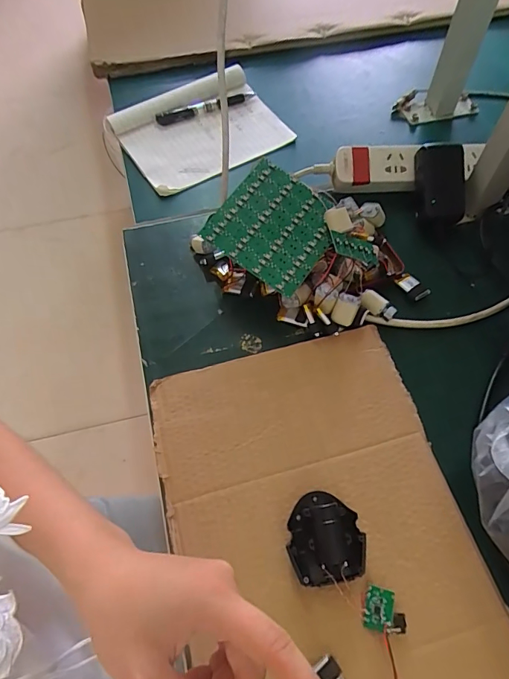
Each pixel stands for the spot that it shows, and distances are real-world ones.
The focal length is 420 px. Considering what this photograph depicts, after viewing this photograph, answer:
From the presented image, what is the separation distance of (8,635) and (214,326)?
0.872 feet

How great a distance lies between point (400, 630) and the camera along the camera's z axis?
27.8 cm

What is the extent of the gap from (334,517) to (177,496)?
121 millimetres

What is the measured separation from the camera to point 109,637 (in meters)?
0.21

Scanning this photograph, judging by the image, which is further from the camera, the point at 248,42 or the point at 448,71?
the point at 248,42

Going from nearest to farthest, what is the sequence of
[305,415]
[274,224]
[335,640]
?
1. [335,640]
2. [305,415]
3. [274,224]

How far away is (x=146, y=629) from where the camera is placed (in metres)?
0.21

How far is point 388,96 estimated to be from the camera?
62.0 centimetres

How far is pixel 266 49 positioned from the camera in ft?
2.13

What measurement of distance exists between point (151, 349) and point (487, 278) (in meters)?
0.35

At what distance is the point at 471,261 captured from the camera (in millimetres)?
435

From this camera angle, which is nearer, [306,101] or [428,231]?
[428,231]

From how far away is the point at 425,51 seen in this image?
66.7cm

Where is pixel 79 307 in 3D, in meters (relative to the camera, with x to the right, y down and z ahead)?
(-0.588, -0.106, 1.411)

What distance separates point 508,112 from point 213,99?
35.9 centimetres

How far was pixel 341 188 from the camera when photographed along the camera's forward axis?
0.49 metres

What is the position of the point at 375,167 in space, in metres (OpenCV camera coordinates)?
(0.136, -0.192, 0.470)

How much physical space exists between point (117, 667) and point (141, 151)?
0.52 m

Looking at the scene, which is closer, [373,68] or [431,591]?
[431,591]

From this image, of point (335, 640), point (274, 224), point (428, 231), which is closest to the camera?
point (335, 640)

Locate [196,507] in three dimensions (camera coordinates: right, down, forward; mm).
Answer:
(-45, 129, 323)

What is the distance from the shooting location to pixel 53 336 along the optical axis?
1346 mm

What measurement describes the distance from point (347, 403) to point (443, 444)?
4.38 inches
